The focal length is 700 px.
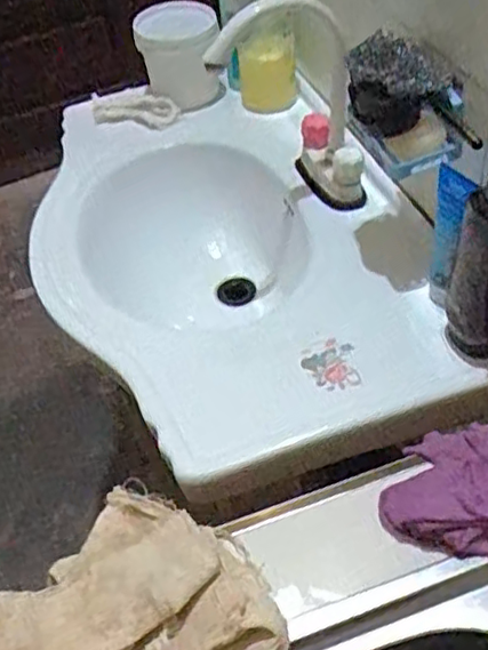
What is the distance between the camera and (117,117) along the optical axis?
45.11 inches

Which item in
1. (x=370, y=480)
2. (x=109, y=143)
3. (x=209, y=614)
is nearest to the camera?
(x=209, y=614)

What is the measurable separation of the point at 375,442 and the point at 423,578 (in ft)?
0.637

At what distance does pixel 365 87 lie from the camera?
71.4 centimetres

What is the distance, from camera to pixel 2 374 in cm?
185.0

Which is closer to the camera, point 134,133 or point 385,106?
point 385,106

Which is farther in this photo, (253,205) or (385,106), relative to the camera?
(253,205)

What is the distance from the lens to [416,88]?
0.682 meters

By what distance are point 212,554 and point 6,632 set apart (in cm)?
15.8

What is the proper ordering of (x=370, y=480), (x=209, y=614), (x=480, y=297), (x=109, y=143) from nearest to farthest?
(x=209, y=614) → (x=370, y=480) → (x=480, y=297) → (x=109, y=143)

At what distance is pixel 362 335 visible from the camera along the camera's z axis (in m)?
0.757

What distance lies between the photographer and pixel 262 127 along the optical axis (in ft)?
3.605

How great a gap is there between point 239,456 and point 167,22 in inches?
27.82

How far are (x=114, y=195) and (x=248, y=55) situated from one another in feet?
0.932

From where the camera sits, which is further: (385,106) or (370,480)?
(385,106)

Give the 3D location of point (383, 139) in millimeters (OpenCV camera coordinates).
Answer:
(143, -189, 728)

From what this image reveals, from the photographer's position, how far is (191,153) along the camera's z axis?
1.027m

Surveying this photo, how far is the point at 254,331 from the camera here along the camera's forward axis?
809 millimetres

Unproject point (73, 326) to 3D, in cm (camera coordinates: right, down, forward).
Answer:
(-20.4, 0.2, 85.4)

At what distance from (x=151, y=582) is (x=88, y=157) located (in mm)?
748

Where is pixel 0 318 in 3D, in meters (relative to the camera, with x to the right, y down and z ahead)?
(-0.690, -0.018, 2.033)

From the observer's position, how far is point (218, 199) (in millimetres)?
1015

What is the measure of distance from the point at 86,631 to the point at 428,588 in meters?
0.260
